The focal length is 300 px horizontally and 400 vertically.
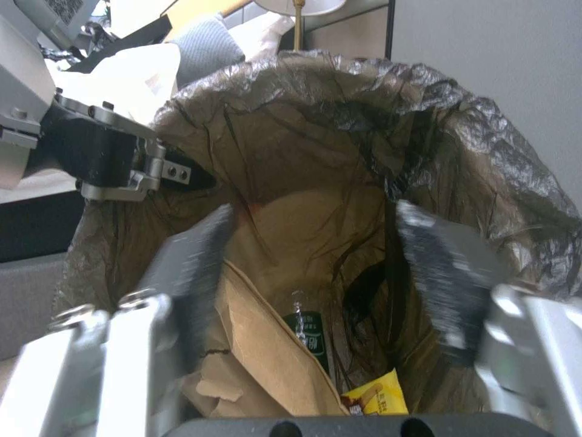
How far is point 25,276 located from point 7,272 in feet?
0.115

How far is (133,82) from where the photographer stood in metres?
0.851

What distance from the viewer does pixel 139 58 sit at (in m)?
0.876

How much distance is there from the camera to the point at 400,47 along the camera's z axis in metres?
0.842

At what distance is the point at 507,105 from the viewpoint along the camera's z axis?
662mm

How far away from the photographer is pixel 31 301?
0.766m

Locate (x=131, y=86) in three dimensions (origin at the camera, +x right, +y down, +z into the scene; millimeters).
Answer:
(-469, -287, 850)

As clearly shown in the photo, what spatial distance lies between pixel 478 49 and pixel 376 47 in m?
0.302

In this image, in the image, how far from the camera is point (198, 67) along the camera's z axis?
1.035m

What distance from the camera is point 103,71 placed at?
0.818 m

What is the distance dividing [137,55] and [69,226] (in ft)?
1.394

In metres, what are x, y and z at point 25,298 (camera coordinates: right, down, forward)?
(-0.699, 0.159, 0.758)

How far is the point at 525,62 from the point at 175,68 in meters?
0.935

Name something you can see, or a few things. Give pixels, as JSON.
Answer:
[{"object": "brown paper bag", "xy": [260, 345]}, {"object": "yellow snack packet", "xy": [376, 397]}, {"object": "green label", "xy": [310, 340]}]

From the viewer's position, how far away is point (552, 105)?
1.977ft
